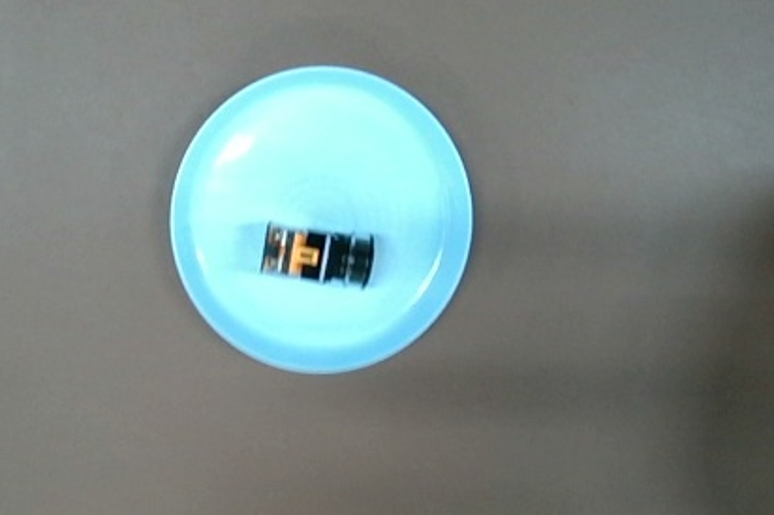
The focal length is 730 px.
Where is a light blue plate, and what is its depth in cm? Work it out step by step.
Location: (329, 149)
Edge pixels: (321, 68), (321, 371)
Size in pixels = 371 - 68 = 303 px
Actual size ≈ 18.6 cm
Distance = focal length * actual size / size in pixels = 730 * 18.6 / 303 = 44.8 cm
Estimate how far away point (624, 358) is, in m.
0.488
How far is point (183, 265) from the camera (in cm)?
45.6
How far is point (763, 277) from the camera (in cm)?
47.4
